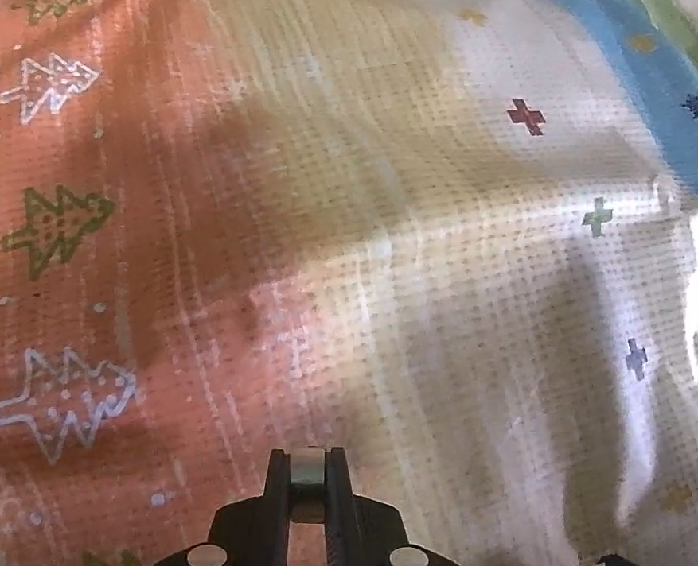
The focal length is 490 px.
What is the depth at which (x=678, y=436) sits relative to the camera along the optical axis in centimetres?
15.4

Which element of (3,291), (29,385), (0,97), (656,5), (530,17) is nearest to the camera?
(29,385)

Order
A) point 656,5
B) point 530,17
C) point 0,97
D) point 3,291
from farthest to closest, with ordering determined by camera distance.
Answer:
point 656,5 > point 530,17 > point 0,97 > point 3,291

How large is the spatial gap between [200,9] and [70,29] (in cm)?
6.0

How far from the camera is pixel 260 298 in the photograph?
0.133 metres

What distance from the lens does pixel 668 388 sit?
16.1cm

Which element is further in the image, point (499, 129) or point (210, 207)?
point (499, 129)

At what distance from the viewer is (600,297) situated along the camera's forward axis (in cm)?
16.5

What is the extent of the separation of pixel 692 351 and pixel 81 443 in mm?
226

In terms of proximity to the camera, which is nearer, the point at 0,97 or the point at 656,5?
the point at 0,97

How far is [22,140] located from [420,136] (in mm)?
151

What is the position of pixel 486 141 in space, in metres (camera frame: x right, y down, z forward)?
(0.054, -0.057, 0.183)

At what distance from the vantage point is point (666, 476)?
14.7cm

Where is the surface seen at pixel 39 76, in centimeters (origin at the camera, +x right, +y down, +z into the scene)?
(-12.5, -9.2, 16.2)

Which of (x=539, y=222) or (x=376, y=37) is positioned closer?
(x=539, y=222)

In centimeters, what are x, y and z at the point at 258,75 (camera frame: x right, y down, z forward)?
(-3.4, -8.2, 17.7)

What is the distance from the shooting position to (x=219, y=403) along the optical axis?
0.420 ft

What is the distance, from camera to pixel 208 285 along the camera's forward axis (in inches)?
5.22

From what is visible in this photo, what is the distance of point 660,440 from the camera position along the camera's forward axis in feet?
0.500

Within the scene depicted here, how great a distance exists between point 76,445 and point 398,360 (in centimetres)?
9.8

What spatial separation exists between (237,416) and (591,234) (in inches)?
5.64

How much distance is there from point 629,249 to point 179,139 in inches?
6.91

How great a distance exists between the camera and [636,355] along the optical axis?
16.2 cm
